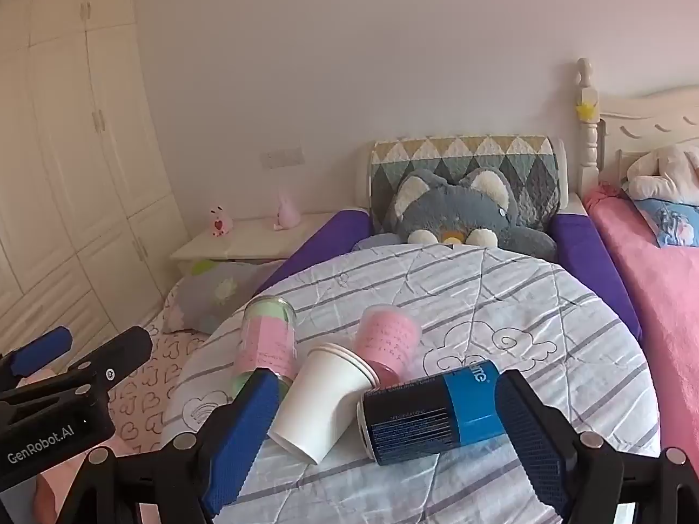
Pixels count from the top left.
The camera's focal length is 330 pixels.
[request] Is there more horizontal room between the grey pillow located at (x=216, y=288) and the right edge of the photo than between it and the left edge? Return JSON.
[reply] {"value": "yes"}
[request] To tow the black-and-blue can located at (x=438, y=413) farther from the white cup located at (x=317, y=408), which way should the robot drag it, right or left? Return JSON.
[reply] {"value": "right"}
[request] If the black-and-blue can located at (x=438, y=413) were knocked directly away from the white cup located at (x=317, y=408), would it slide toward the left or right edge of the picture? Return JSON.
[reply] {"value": "right"}
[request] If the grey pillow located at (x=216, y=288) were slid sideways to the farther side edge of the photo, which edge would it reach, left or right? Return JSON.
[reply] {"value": "right"}
